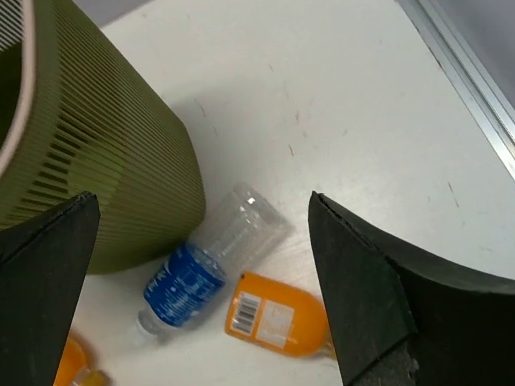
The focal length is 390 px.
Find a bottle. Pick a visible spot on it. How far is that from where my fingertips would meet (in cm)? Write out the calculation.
Where the fingertips would meet: pixel (202, 202), depth ≈ 14.9 cm
Bottle: pixel (273, 315), depth ≈ 35.6 cm
Forward = object depth - fingertip depth = 35.6 - 14.9 = 20.7 cm
Right of the fingertips ≈ 5.6 cm
Down from the fingertips ≈ 12.6 cm
Straight-line distance = √(forward² + right² + down²) = √(20.7² + 5.6² + 12.6²) = 24.9 cm
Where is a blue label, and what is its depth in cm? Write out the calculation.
Location: (191, 277)
Edges: (157, 315), (208, 257)
Apparent size = √((208 - 157)² + (315 - 257)²) = 77 px
True size ≈ 8.0 cm
Distance = focal length × true size / apparent size = 390 × 8.0 / 77 = 40.5 cm
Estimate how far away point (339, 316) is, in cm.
11.3
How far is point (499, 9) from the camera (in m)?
0.39
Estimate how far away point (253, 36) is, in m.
0.54
